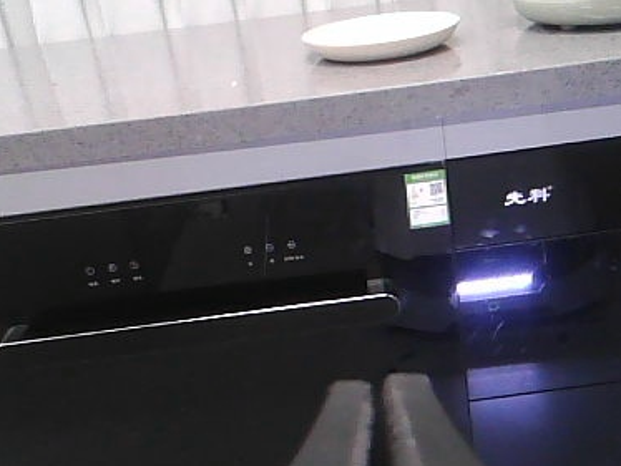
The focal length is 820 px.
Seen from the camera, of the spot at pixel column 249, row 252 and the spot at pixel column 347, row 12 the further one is the spot at pixel column 347, row 12.
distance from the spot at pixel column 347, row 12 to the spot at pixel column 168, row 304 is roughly 26 inches
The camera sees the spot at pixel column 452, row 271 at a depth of 37 inches.
